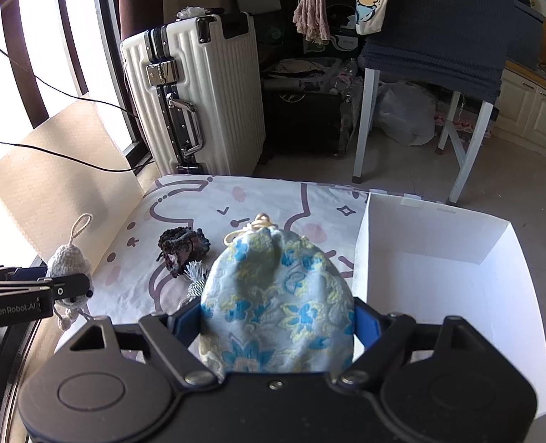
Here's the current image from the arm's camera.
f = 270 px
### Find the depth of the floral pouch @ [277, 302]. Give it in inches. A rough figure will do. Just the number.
5

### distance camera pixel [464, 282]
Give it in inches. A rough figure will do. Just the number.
14

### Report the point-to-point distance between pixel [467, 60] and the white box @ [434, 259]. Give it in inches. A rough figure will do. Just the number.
19

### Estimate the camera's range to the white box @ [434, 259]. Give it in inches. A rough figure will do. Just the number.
16

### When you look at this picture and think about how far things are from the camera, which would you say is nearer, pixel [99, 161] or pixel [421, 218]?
pixel [421, 218]

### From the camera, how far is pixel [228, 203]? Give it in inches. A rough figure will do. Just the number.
21

